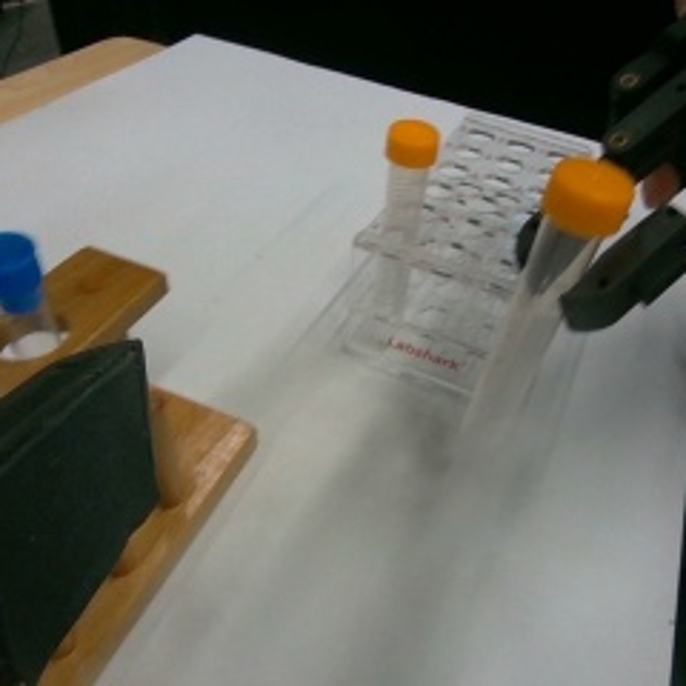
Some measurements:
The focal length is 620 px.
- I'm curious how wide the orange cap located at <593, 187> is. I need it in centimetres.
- ~1.9 centimetres
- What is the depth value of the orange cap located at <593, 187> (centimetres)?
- ~14.8 centimetres
